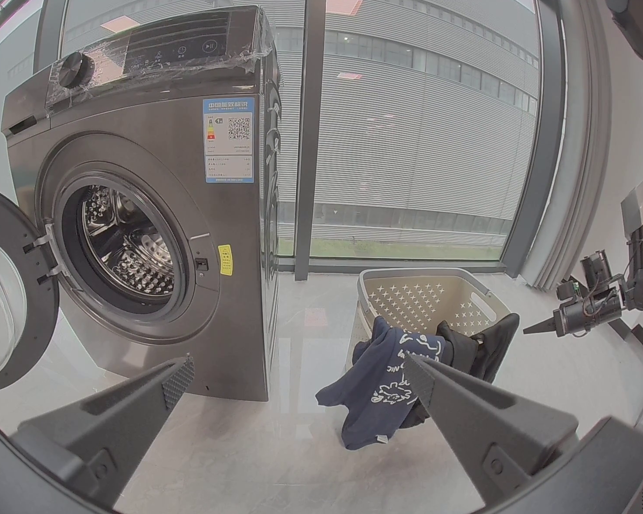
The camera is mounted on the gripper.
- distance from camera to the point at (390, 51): 77.1 centimetres
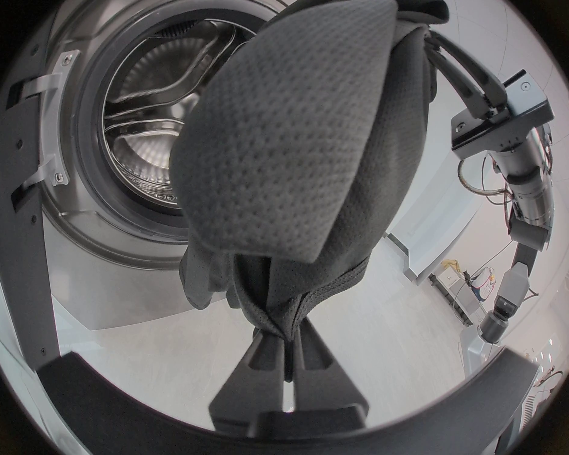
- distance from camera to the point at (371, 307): 77.8 centimetres
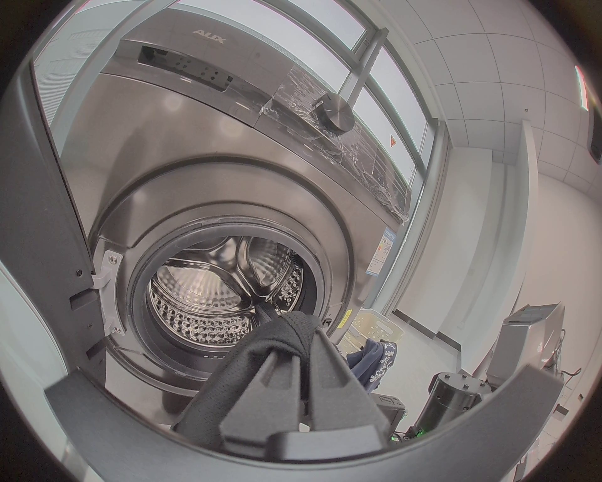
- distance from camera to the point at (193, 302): 44.7 centimetres
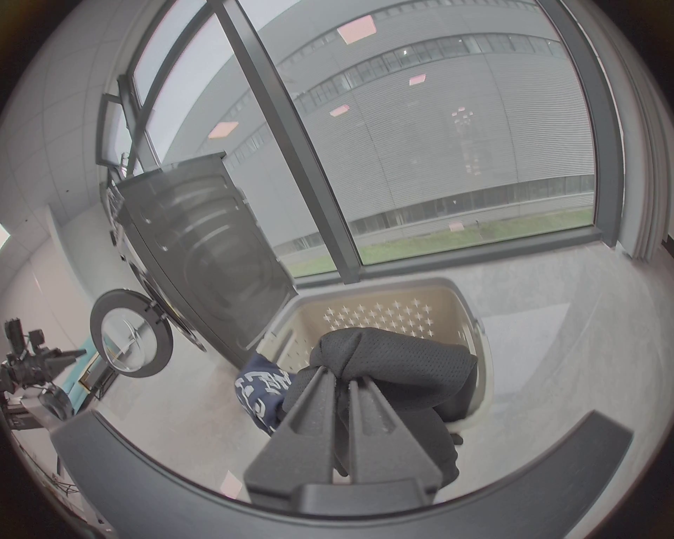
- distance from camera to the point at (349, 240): 97.7 centimetres
